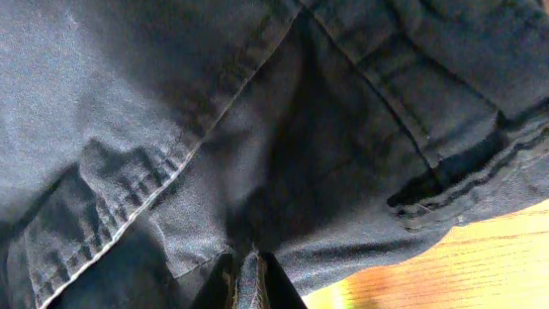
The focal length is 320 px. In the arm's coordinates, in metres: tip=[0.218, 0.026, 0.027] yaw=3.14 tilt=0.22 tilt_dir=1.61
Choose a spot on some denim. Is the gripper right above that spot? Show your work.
Denim: at (129, 112)
Spot straight below the gripper: (243, 193)
Error right in the picture ≈ -0.042 m
Error up in the picture ≈ 0.028 m
Picture right, in the arm's axes = (cos(yaw), sin(yaw)) = (cos(3.14), sin(3.14)) = (-1.000, 0.002)
Picture up, in the arm's axes = (-sin(yaw), cos(yaw)) = (-0.002, -1.000)
Move = error right * picture right + error up * picture up = -0.042 * (-1.000, 0.002) + 0.028 * (-0.002, -1.000) = (0.042, -0.028) m
Target = tip + move = (0.218, 0.026) + (0.042, -0.028) = (0.260, -0.002) m
Length of the move = sqrt(0.042^2 + (-0.028)^2) = 0.050 m
Lined up (within 0.02 m)? 0.050 >= 0.02, so no
